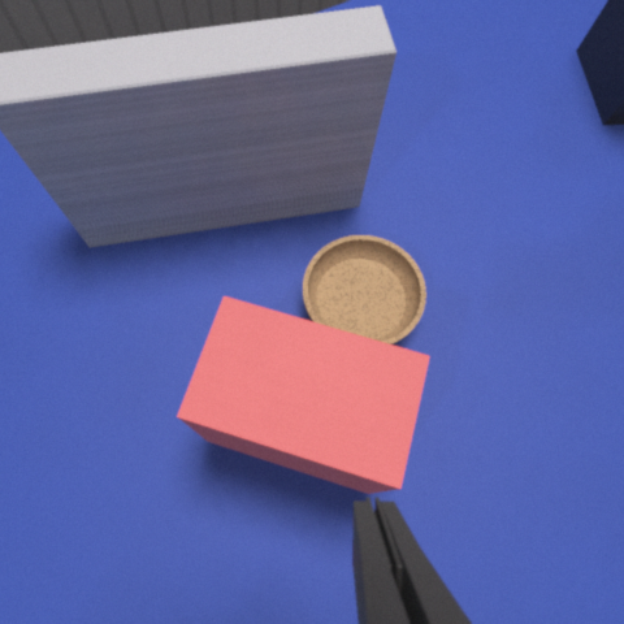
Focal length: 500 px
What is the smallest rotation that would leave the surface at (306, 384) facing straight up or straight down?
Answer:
0 degrees
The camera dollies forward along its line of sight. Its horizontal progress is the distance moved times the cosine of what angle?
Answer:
69 degrees
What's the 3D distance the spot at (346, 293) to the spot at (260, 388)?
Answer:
4 inches
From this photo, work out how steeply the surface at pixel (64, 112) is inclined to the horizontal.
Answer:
90 degrees
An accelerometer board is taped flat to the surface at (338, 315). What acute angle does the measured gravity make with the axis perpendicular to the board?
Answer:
0 degrees
